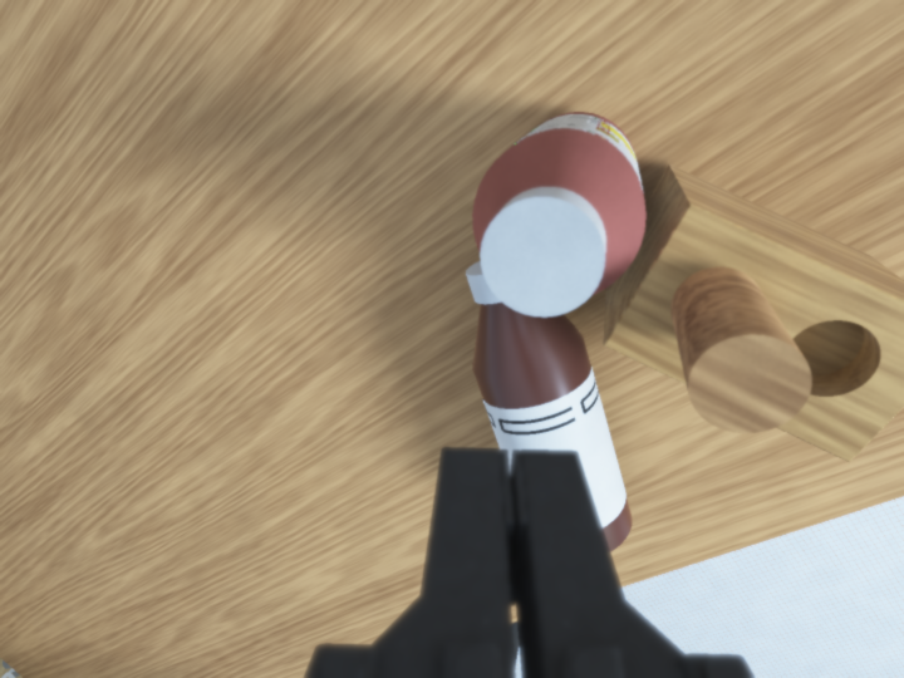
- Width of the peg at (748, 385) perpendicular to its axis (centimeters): 2.6
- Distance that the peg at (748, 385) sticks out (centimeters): 5.0
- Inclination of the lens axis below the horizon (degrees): 61
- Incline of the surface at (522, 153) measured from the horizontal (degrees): 63
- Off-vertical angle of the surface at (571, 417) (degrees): 52
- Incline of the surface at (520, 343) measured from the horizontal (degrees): 26
